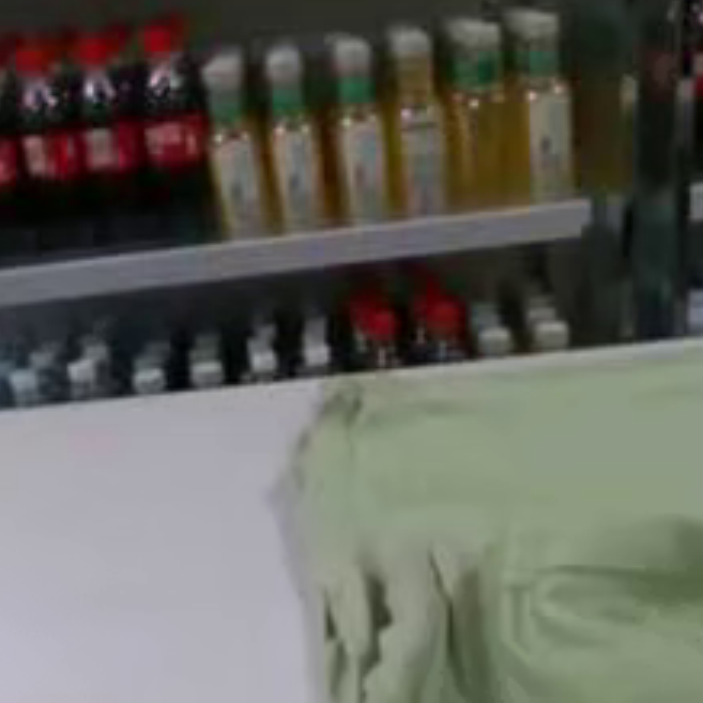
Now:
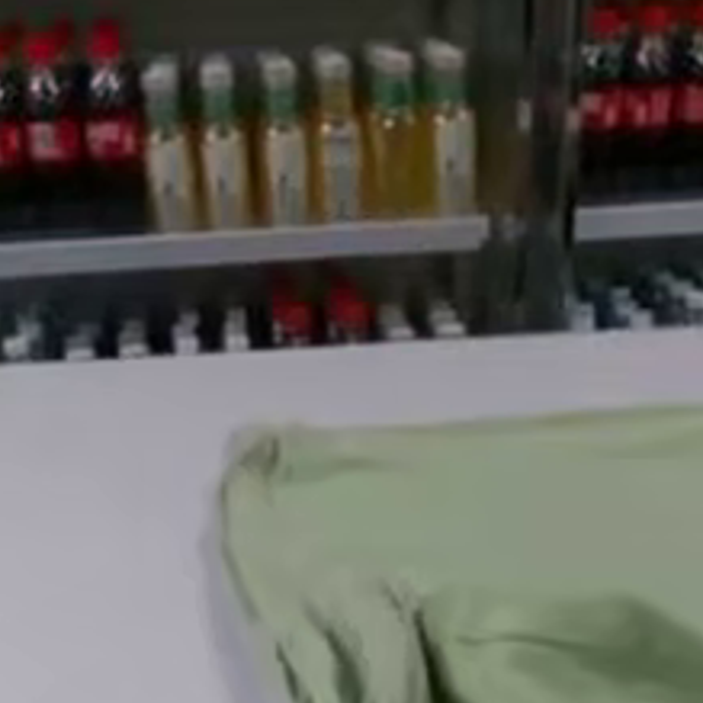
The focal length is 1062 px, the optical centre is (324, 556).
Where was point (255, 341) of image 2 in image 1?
[336, 353]
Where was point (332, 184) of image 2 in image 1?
[414, 175]
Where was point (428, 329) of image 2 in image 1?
[525, 329]
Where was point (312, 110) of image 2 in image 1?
[390, 95]
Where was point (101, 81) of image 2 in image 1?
[159, 80]
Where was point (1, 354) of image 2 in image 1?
[66, 379]
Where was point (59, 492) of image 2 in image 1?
[81, 589]
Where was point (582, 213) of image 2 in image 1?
[698, 190]
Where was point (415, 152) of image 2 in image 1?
[505, 133]
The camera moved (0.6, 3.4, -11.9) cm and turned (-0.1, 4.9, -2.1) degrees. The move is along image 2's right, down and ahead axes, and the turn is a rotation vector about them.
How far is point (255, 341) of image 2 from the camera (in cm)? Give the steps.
Match in image 1: (336, 353)
Lens distortion: small
Corrected for the turn = (336, 353) rotated by (0.1, -4.9, 2.1) degrees = (253, 349)
Parallax in y = 349 - 341 = 8 px, too small to triangulate
Depth by eye ≈ 146.6 cm
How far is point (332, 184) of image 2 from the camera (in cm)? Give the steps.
Match in image 1: (414, 175)
Lens distortion: small
Corrected for the turn = (414, 175) rotated by (0.1, -4.9, 2.1) degrees = (337, 176)
Parallax in y = 176 - 184 = -8 px, too small to triangulate
Depth by eye ≈ 135.8 cm
